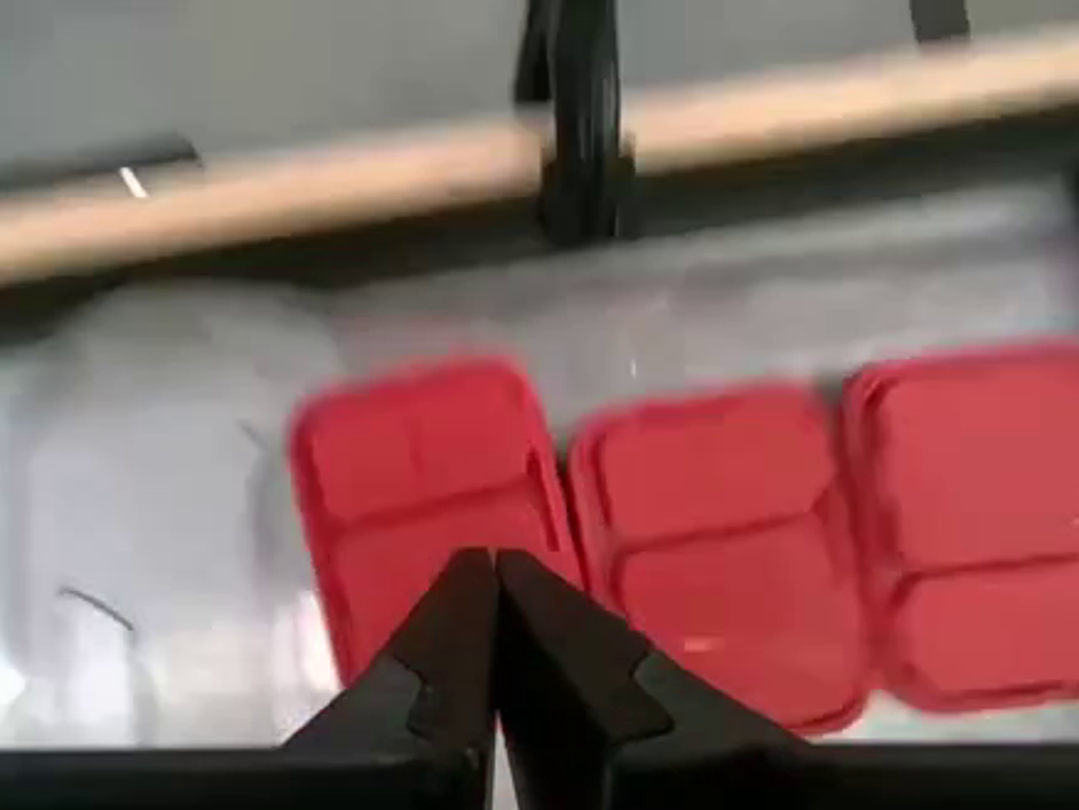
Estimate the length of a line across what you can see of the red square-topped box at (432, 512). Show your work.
Real span ≈ 4.8 cm
Opposite edges: (310, 542), (559, 482)
Span in the image = √((559 - 310)² + (542 - 482)²) = 256 px
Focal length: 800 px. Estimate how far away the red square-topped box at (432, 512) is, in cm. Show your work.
Depth = focal length · real span / span in the image = 800 · 4.8 / 256 = 15.0 cm
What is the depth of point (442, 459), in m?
0.149
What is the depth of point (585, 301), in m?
0.231
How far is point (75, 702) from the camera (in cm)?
23.7
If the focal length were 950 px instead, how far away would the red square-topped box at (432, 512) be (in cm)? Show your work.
Depth = focal length · real span / span in the image = 950 · 4.8 / 256 = 17.8 cm
